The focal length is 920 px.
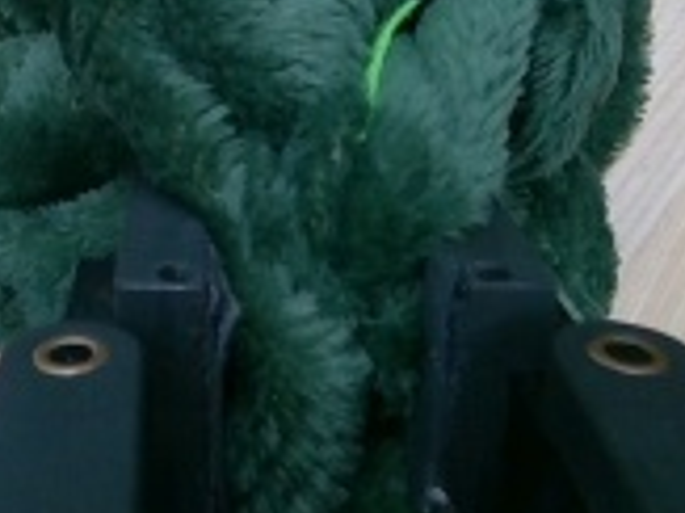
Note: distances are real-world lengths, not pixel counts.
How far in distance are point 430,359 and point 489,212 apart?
1.7 cm

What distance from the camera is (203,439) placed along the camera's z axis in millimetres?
78

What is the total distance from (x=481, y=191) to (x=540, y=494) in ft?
0.088

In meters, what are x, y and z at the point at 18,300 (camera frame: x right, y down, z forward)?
(-0.038, 0.005, 0.104)

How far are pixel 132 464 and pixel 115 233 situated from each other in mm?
37

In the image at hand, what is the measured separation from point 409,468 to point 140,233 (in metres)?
0.032

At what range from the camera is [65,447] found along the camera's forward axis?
0.199 ft

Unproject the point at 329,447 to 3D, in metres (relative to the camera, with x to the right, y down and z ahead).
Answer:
(-0.001, 0.016, 0.082)

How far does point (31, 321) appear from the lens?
0.333 ft

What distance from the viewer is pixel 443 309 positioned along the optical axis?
8.2cm

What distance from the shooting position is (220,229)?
83 millimetres

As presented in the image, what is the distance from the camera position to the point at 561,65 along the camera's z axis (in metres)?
0.106

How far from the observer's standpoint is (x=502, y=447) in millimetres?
84

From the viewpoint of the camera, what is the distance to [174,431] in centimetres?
7.8

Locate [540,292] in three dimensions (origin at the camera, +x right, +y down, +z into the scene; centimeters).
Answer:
(1.6, 0.3, 8.0)

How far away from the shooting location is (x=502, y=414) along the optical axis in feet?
0.272
